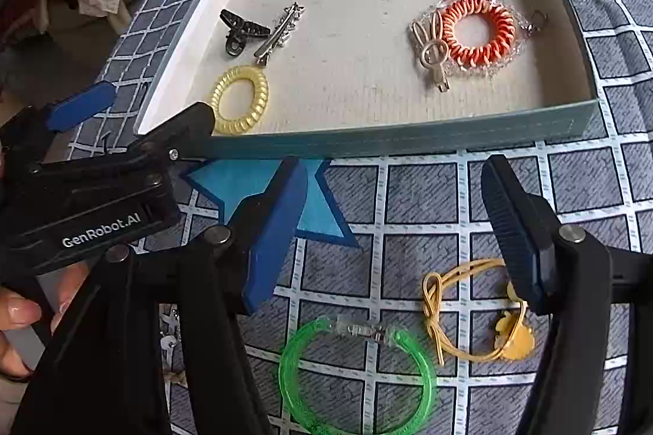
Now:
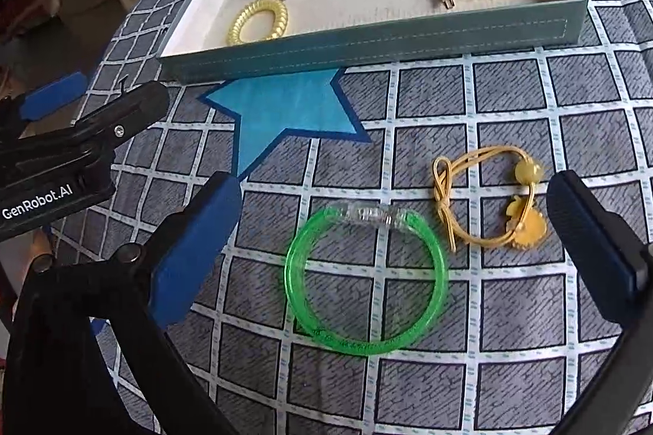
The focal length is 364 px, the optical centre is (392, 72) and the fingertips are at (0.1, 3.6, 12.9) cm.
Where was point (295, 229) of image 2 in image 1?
[286, 330]
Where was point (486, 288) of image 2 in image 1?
[473, 393]
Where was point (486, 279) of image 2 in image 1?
[473, 385]
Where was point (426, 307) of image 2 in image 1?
[415, 409]
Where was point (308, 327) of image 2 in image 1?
[304, 420]
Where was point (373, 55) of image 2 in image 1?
[359, 151]
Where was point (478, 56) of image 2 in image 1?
[473, 153]
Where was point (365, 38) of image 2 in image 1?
[349, 138]
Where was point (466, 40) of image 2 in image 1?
[461, 139]
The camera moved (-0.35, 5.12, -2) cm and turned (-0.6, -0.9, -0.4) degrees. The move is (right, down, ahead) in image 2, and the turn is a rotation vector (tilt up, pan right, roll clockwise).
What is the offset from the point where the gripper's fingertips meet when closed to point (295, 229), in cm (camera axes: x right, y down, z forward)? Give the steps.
In image 1: (286, 330)
Lens distortion: too large to triangulate
Depth ~ 17.0 cm
Right of the camera ~ -5.0 cm
Down from the camera ~ 8.1 cm
Offset = (right, down, depth) - fingertips = (-5.0, 8.1, 17.0) - (0.1, 3.6, 12.9) = (-5.1, 4.5, 4.1) cm
Between the fingers? no
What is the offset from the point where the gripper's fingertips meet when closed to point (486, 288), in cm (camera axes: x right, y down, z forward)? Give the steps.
In image 1: (473, 393)
Lens distortion: too large to triangulate
Depth ~ 13.4 cm
Right of the camera ~ 4.1 cm
Down from the camera ~ 9.4 cm
Offset = (right, down, depth) - fingertips = (4.1, 9.4, 13.4) - (0.1, 3.6, 12.9) = (4.0, 5.8, 0.5) cm
Between the fingers? no
